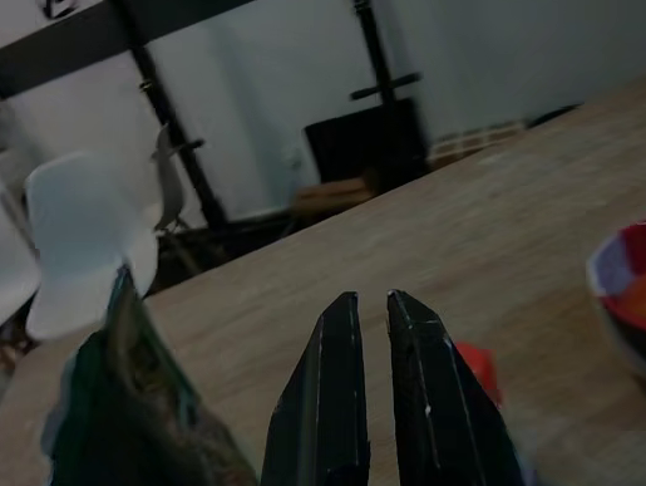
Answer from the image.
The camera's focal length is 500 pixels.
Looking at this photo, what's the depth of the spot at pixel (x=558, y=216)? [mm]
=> 466mm.
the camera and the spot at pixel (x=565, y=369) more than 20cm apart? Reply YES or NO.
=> YES.
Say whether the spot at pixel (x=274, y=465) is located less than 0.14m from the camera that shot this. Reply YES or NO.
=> YES.
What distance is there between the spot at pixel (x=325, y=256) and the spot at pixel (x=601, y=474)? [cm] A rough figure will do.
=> 35cm.
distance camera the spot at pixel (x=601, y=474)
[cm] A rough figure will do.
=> 24cm.
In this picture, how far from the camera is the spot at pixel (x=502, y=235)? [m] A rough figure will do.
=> 0.47m.
